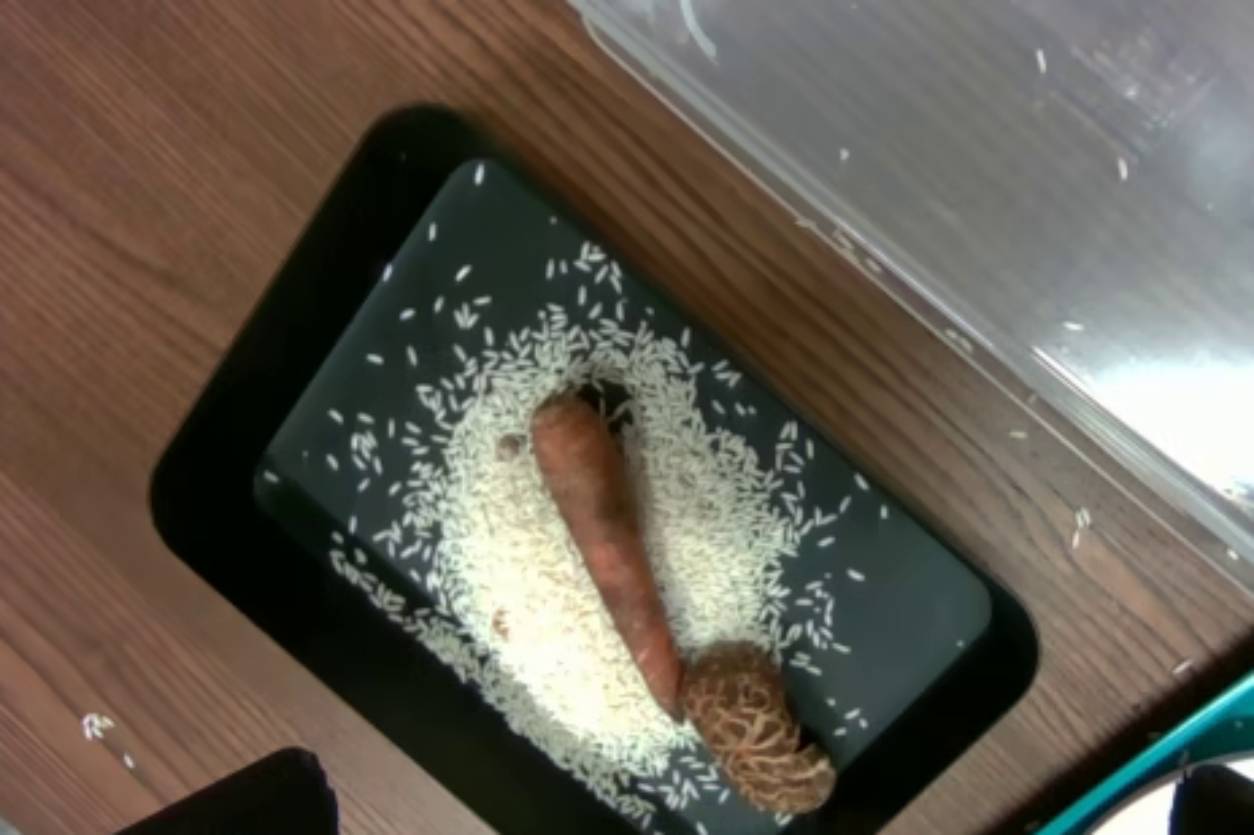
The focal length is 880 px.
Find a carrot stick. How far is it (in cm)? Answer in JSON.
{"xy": [574, 444], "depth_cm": 29.6}
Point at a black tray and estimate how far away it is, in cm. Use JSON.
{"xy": [255, 509], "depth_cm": 34.6}
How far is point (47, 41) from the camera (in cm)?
32.0
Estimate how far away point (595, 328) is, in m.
0.309
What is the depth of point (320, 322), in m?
0.319
